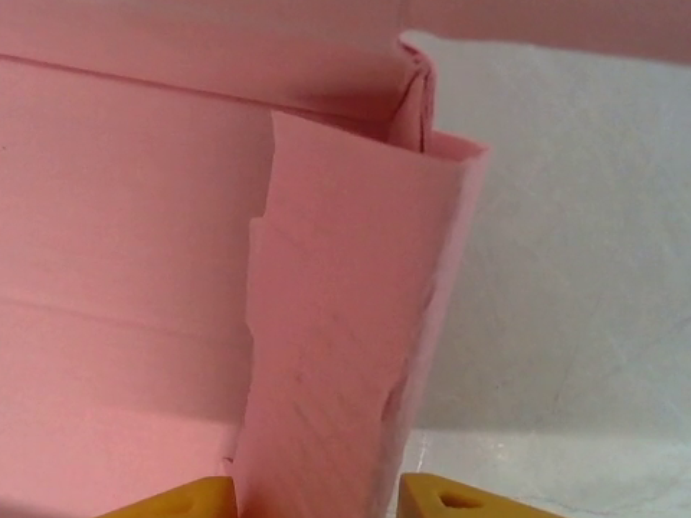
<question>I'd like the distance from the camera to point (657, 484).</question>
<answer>4.3 inches</answer>
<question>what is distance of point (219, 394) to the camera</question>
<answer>4.1 inches</answer>
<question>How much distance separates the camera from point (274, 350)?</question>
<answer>3.2 inches</answer>
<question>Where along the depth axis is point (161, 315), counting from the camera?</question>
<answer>4.0 inches</answer>
